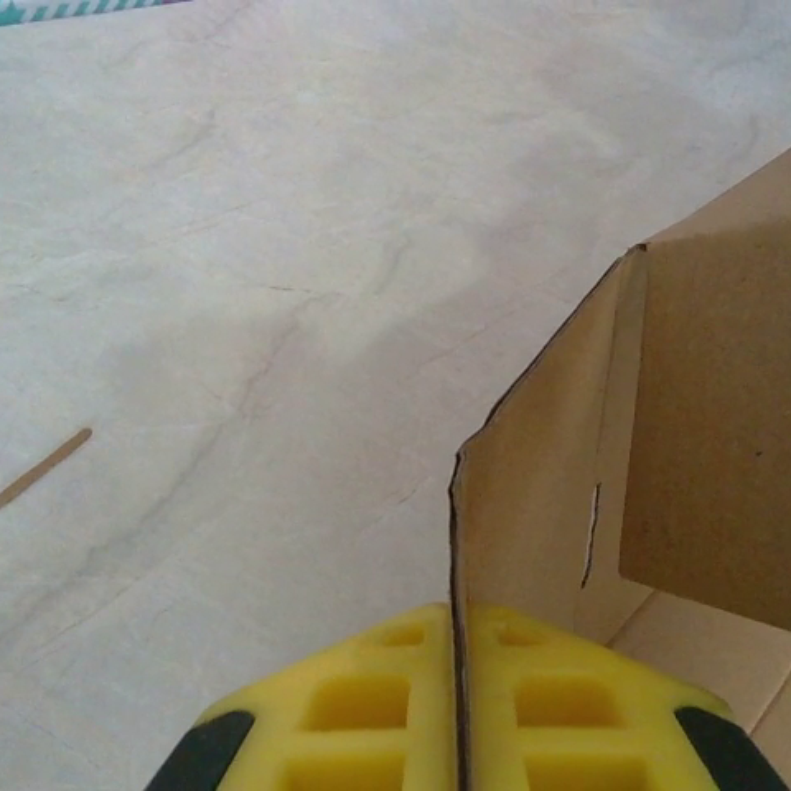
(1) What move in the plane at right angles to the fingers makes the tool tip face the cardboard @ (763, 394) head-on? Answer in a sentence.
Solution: The end effector points straight at the cardboard @ (763, 394) after shifting 0.044 m right and 0.031 m up.
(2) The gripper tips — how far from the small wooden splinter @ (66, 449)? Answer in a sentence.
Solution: Measured from the fingertips, the small wooden splinter @ (66, 449) is 0.200 m away.
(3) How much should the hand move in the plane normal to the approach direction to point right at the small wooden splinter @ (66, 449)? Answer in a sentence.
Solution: The in-plane displacement from the gripper axis to the small wooden splinter @ (66, 449) amounts to 0.142 m left and 0.047 m down.
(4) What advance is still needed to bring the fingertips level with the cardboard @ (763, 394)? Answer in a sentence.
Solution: Looking down the gripper's axis, the fingertips are behind the cardboard @ (763, 394) by 0.017 m.
